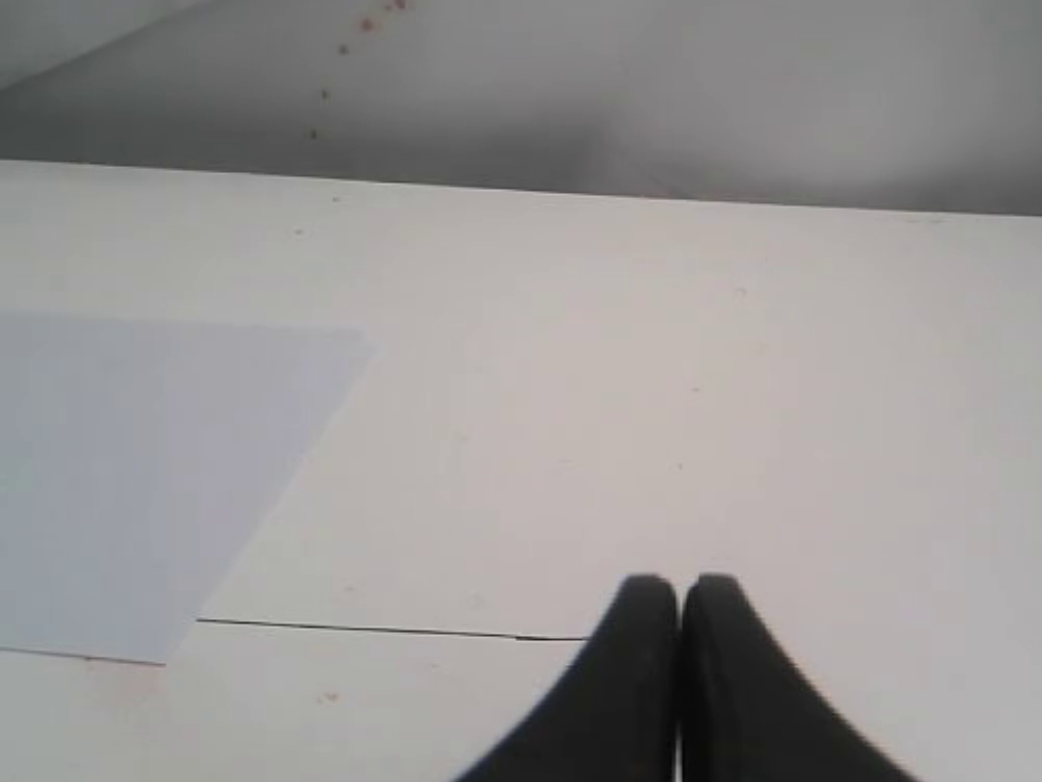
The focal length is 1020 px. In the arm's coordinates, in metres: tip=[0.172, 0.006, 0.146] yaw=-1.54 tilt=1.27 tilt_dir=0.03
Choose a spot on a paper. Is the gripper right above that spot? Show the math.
Paper: at (154, 437)
Where the gripper would land: below the picture
Gap right in the picture: about -0.208 m
Gap up in the picture: about 0.266 m
Picture right, in the arm's axes = (cos(yaw), sin(yaw)) = (cos(-1.54), sin(-1.54)) = (0.031, -1.000)
Picture up, in the arm's axes = (-sin(yaw), cos(yaw)) = (1.000, 0.031)
Move = gap right * picture right + gap up * picture up = -0.208 * (0.031, -1.000) + 0.266 * (1.000, 0.031) = (0.260, 0.216) m
New position = tip + move = (0.172, 0.006) + (0.260, 0.216) = (0.432, 0.222) m
Length of the move = sqrt(0.260^2 + 0.216^2) = 0.338 m
Lined up (within 0.02 m)? 0.338 >= 0.02, so no
